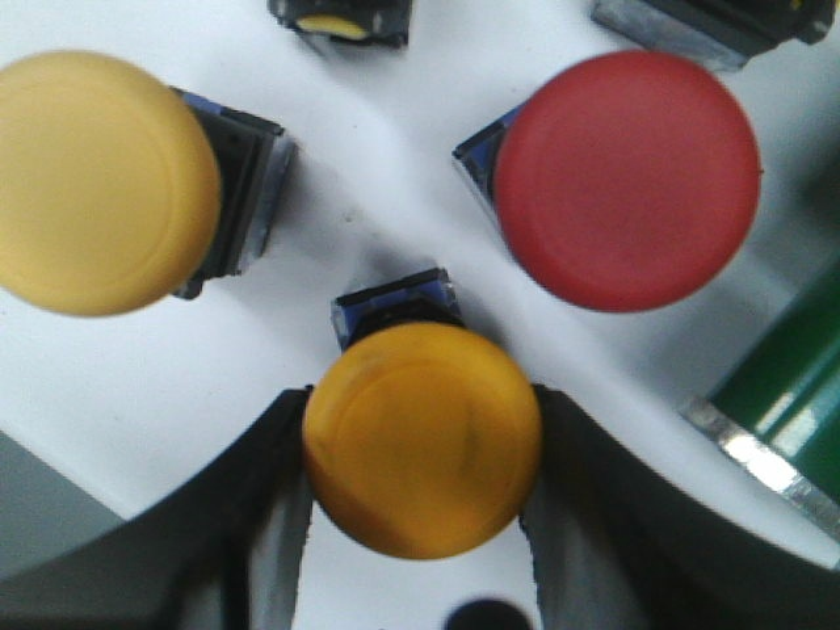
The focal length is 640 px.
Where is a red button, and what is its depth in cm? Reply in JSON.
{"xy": [628, 169], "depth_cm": 9.2}
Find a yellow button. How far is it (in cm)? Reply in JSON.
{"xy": [109, 171], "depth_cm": 9.0}
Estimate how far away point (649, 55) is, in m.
0.09
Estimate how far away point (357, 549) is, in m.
0.18
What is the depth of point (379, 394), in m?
0.10
